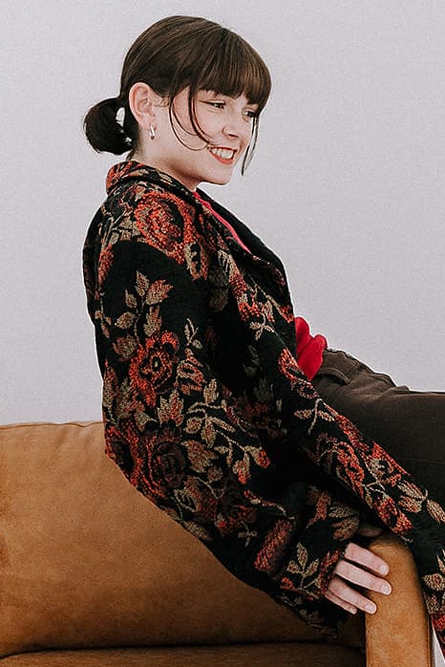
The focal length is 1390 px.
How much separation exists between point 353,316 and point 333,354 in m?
0.61

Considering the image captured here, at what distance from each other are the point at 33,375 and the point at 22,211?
0.35 metres

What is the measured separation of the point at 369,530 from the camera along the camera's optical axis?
6.22ft

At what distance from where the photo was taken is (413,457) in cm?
202

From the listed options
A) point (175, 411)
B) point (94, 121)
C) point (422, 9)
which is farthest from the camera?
point (422, 9)

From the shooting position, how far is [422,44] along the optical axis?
2.86 m

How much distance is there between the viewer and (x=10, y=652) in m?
2.47

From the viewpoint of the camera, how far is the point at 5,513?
99.0 inches

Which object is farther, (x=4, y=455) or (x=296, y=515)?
(x=4, y=455)

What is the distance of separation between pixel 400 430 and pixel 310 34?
3.81 ft

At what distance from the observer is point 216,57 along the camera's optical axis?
6.86 feet

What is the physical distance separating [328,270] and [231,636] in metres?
0.84

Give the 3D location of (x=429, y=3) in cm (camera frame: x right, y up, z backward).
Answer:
(43, 69, -286)

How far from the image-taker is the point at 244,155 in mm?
2773

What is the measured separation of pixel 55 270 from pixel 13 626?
843 mm

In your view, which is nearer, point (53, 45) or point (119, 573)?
point (119, 573)

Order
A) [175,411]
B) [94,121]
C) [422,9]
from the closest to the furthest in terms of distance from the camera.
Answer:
1. [175,411]
2. [94,121]
3. [422,9]

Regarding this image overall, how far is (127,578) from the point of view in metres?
2.42

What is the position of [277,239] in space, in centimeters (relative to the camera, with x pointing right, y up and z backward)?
(12, 20, -291)

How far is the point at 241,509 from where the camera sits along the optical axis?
191cm

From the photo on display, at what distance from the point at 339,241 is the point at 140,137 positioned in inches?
31.6

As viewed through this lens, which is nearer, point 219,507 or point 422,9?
point 219,507

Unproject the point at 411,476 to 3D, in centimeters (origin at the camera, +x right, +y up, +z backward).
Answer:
(27, -21, -200)
